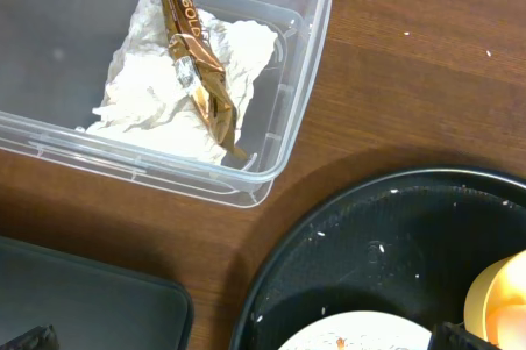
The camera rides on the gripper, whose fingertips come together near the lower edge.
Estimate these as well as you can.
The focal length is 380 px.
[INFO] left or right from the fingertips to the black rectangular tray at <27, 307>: Left
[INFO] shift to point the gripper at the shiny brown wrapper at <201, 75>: 4 cm to the left, then 4 cm up
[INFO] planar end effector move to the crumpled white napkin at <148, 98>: 8 cm to the left, then 2 cm up
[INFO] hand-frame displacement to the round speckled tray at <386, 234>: 12 cm to the right, then 9 cm down, then 21 cm forward
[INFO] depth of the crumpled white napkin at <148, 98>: 31 cm
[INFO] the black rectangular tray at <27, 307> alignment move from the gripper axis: 18 cm to the left, then 13 cm down
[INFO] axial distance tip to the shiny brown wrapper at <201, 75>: 24 cm
